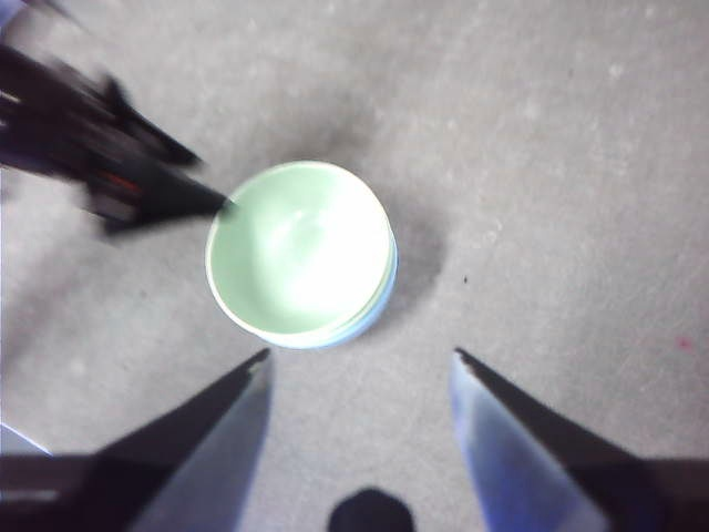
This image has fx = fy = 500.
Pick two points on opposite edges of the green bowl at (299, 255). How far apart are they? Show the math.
Real span ≈ 13.5 cm
Edges: (219, 304), (376, 199)
Apparent span = sqrt((376 - 219)^2 + (304 - 199)^2) = 189 px
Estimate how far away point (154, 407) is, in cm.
42.2
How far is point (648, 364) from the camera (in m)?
0.35
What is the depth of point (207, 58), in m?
0.60
